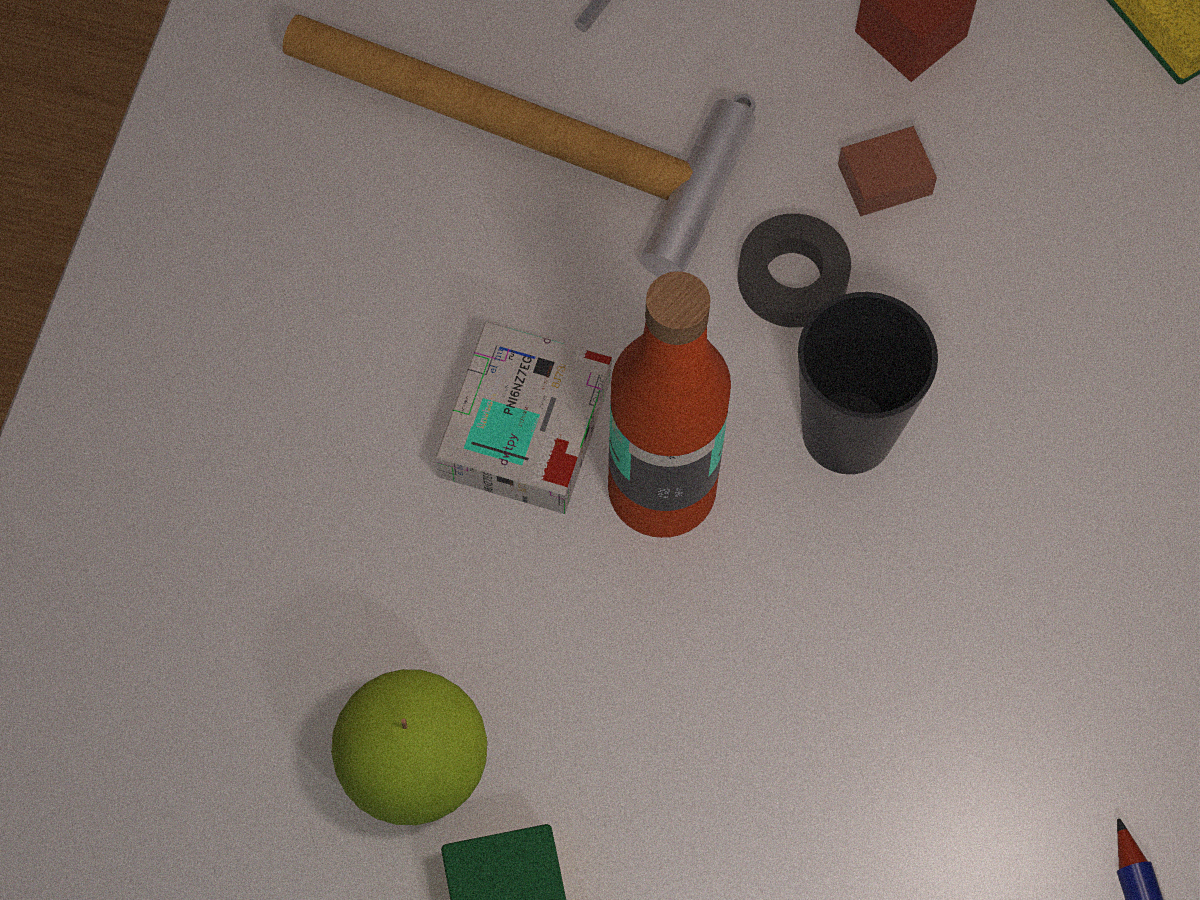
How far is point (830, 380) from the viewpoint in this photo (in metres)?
1.350

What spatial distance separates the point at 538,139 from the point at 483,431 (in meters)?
0.190

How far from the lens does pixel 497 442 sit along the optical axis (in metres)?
1.325

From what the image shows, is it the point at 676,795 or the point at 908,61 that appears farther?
the point at 908,61

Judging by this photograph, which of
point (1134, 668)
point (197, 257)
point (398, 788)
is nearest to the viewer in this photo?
point (398, 788)

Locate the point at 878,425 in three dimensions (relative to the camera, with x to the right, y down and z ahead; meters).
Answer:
(0.144, -0.013, 1.266)

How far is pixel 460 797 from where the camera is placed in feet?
4.046

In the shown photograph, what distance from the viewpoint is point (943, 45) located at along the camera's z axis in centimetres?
144.2

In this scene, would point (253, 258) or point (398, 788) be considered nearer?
point (398, 788)

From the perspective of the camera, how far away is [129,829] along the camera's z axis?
4.165 feet

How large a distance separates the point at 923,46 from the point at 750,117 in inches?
4.28

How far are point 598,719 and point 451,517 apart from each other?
14.0cm

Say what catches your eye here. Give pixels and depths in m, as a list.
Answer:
- cup [862, 375]: 1.348 m
- bottle [668, 413]: 1.195 m

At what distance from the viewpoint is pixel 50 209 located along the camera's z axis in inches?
95.16

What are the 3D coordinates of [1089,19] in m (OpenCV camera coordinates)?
(0.294, -0.259, 1.468)

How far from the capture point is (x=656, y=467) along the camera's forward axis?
4.084ft

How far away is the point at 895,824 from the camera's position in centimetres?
127.4

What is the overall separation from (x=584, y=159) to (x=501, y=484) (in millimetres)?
207
